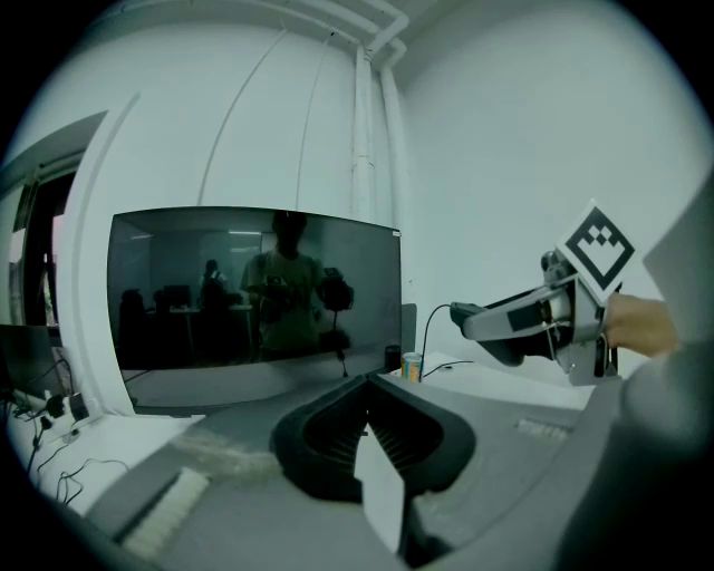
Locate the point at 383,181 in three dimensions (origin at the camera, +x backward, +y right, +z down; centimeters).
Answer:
(-66.7, 10.2, -47.0)

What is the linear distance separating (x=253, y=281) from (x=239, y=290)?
28 mm

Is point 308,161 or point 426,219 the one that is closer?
point 308,161

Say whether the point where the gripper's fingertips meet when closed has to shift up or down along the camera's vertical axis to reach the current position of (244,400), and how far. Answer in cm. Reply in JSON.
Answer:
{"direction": "down", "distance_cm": 15.1}

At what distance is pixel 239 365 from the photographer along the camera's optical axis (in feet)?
0.769

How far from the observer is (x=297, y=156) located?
1.588 ft

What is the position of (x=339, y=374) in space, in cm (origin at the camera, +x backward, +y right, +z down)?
(-33.1, -4.3, 18.3)

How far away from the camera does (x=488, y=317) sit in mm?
135

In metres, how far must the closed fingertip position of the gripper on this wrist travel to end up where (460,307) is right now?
0.138

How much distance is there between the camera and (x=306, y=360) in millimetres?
295

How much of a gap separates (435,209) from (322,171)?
55.6cm

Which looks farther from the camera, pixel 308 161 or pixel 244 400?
pixel 308 161

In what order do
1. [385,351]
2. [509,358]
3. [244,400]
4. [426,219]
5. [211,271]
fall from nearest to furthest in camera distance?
1. [509,358]
2. [211,271]
3. [244,400]
4. [385,351]
5. [426,219]

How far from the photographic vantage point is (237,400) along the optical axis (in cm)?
22.7

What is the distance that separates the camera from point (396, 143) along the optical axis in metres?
0.641

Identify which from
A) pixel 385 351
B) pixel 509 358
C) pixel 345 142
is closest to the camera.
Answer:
pixel 509 358

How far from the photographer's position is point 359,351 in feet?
1.164

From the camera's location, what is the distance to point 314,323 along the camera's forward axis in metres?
0.303

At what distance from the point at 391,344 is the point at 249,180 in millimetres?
629

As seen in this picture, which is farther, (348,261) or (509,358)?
(348,261)

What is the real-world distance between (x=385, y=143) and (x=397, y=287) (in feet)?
2.520

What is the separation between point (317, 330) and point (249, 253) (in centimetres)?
18.1

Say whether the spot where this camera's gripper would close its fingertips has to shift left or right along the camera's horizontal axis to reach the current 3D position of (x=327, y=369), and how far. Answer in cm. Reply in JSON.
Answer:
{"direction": "left", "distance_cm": 7.4}

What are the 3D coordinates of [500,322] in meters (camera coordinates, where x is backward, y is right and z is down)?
(-0.125, 0.127, 0.032)

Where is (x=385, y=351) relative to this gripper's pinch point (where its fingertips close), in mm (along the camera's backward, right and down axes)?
(-281, 53, 103)

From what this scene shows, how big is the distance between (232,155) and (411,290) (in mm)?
779

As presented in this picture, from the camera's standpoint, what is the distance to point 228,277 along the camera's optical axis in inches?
8.96
